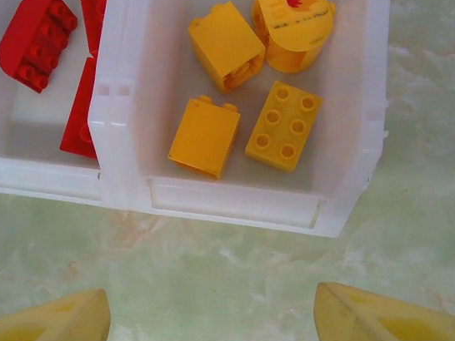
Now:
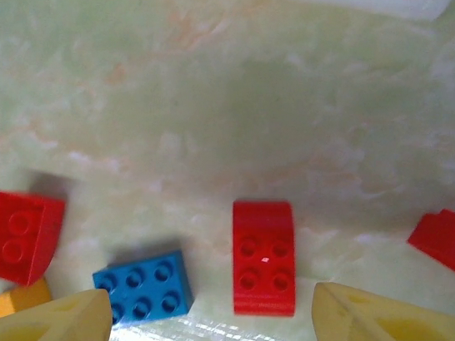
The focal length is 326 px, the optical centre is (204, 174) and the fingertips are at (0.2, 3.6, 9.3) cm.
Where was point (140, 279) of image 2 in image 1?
out of view
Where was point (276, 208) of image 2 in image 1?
out of view
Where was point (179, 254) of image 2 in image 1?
out of view
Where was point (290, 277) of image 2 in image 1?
out of view
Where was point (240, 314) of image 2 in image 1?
out of view
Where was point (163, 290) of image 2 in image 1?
out of view
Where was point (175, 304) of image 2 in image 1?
out of view
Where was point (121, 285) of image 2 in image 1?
out of view
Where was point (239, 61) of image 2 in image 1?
[178, 256]
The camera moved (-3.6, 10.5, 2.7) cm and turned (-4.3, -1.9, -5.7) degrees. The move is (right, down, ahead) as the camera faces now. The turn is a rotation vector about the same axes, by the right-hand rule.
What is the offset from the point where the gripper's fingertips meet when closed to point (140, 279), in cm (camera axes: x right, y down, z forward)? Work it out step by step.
Same point in image 1: out of view, so can't triangulate
Depth by eye ≈ 17.0 cm
Right of the camera = (x - centre x) * depth / focal length = (140 - 204) * 17.0 / 326 = -3.3 cm
Down from the camera = (y - centre y) * depth / focal length = (279 - 174) * 17.0 / 326 = 5.5 cm
From the fingertips = (right, down, depth) - fingertips = (-3.3, 5.5, 17.0) - (0.2, 3.6, 9.3) = (-3.5, 1.9, 7.7) cm
Is that point where the fingertips would close? no
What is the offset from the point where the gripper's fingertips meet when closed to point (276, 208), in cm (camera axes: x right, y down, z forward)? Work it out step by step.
Same point in image 1: out of view, so can't triangulate
Depth by eye ≈ 17.6 cm
Right of the camera = (x - centre x) * depth / focal length = (276 - 204) * 17.6 / 326 = 3.9 cm
Down from the camera = (y - centre y) * depth / focal length = (208 - 174) * 17.6 / 326 = 1.8 cm
From the fingertips = (right, down, depth) - fingertips = (3.9, 1.8, 17.6) - (0.2, 3.6, 9.3) = (3.7, -1.8, 8.3) cm
Is that point where the fingertips would close? no
